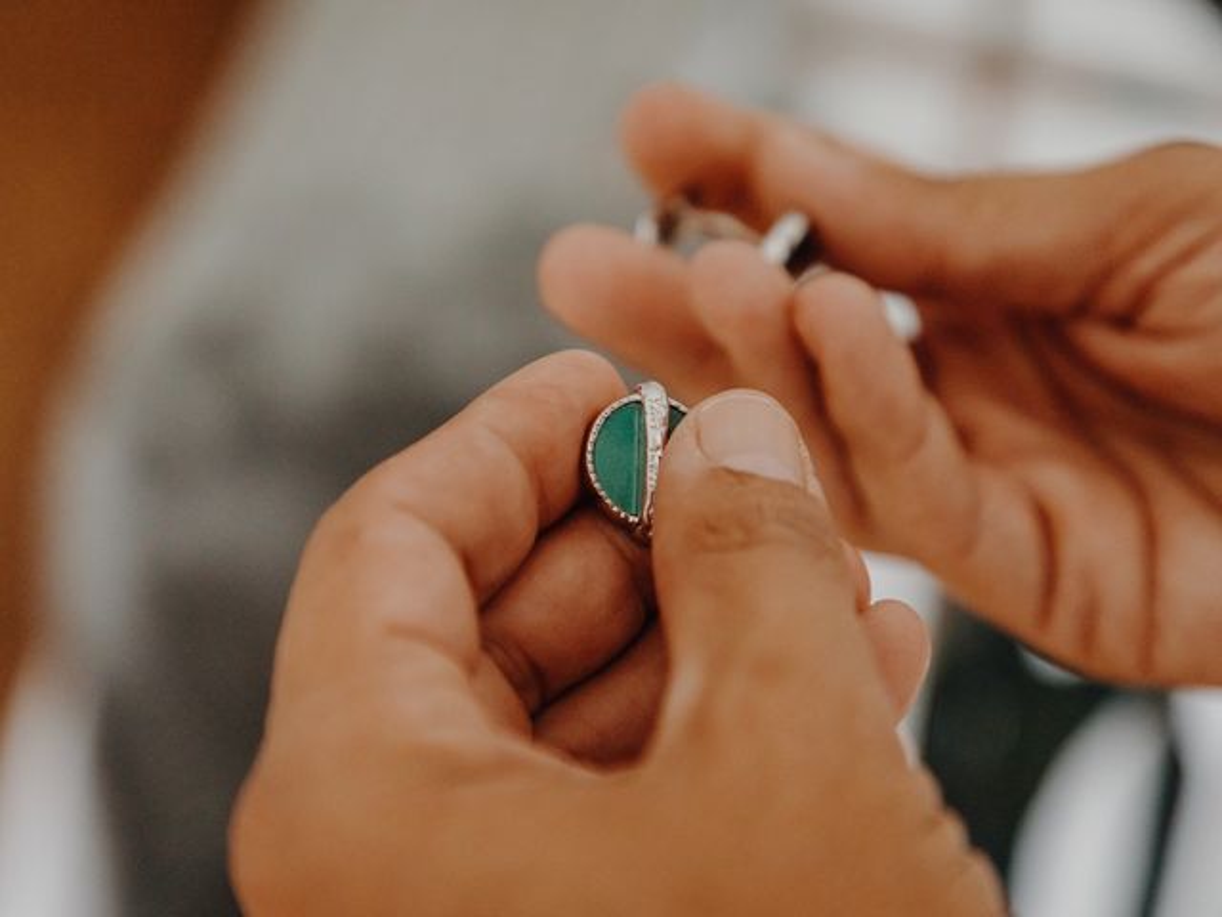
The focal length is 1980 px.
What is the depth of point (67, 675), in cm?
43.1
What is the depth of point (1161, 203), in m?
0.38
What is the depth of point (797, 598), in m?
0.25
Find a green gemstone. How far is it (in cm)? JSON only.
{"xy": [625, 455], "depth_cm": 29.3}
